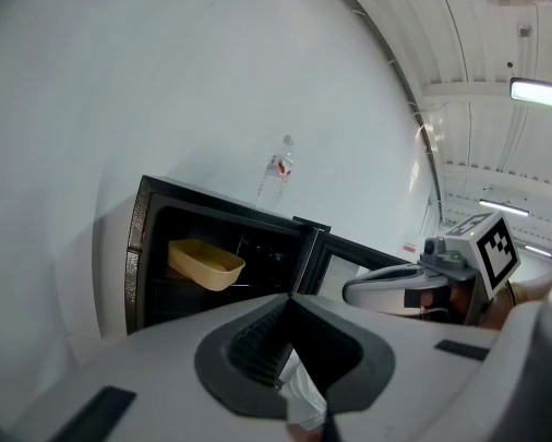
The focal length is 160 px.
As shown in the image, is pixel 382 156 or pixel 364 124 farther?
pixel 382 156

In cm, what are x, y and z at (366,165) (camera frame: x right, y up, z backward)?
(65.8, 40.8, -107.1)

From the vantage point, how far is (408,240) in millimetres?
1964

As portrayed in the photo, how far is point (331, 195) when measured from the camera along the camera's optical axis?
0.941 m

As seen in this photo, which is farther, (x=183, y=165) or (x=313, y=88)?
(x=313, y=88)

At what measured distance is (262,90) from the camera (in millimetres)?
570

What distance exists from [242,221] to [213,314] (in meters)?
0.227

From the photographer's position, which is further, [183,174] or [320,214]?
[320,214]

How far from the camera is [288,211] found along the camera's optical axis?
802 mm

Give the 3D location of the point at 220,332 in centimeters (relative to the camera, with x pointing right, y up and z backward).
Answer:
(-2.4, -4.7, -6.1)

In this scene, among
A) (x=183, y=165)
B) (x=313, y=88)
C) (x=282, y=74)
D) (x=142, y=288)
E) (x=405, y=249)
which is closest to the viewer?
(x=142, y=288)

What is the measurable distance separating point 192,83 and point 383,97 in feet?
4.766

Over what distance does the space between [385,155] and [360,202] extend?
548 mm

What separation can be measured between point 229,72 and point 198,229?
0.602 metres

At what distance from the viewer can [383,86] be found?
3.265ft

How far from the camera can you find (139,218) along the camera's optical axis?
0.671 feet

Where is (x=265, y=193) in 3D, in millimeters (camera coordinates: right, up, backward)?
(-29, 75, -447)

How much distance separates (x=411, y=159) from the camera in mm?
1610

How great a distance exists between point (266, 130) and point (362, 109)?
0.799 meters

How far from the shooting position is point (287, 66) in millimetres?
583

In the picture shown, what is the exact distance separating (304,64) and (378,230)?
147.1 cm

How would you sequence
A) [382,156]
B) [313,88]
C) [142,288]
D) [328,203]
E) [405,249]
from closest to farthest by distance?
1. [142,288]
2. [313,88]
3. [328,203]
4. [382,156]
5. [405,249]

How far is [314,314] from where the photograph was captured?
0.080m
